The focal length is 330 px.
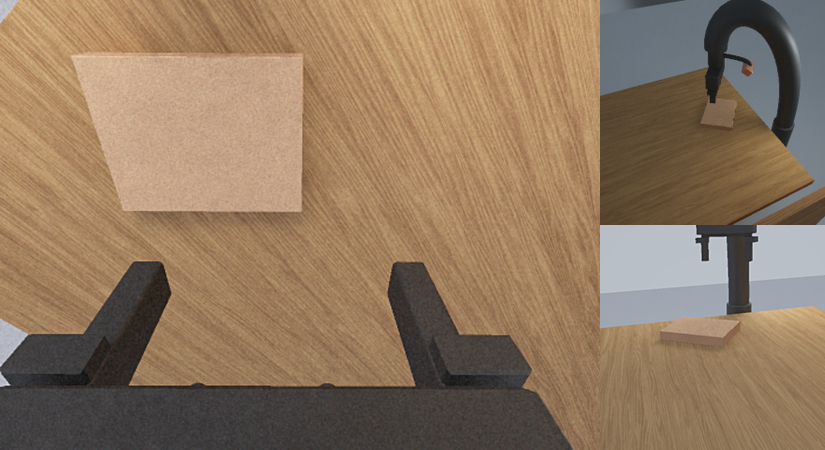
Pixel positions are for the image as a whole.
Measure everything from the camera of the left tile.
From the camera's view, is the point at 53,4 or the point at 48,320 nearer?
the point at 53,4

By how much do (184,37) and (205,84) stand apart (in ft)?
0.146

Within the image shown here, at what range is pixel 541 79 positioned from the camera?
28.9 cm

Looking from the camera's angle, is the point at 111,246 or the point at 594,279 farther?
the point at 594,279

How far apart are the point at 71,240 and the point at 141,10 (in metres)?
0.266

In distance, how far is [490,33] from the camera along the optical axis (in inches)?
10.62

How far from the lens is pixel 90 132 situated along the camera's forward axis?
31.5cm

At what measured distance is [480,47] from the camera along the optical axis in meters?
0.275

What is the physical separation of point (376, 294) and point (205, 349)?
0.882 feet

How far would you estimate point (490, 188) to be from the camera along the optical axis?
348mm

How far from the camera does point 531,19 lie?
0.867 ft

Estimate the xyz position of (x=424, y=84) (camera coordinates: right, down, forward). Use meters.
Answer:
(0.110, -0.124, 0.291)

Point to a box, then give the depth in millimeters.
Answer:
(198, 127), 287 millimeters

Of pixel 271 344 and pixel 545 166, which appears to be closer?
pixel 545 166

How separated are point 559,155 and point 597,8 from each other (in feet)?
0.405

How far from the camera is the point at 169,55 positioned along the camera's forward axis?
26.0 centimetres

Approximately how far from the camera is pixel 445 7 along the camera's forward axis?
0.853 feet

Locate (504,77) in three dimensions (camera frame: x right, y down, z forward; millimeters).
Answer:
(178, -128, 288)
